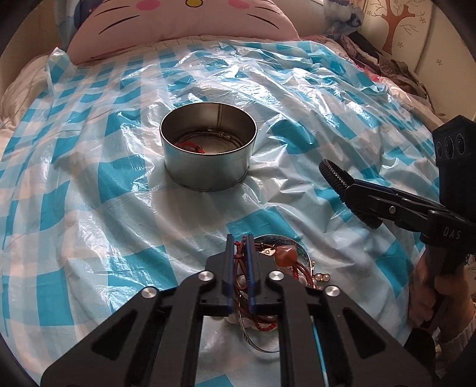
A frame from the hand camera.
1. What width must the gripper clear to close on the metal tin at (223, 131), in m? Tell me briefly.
The span of the metal tin at (223, 131) from edge to edge is 0.082 meters.
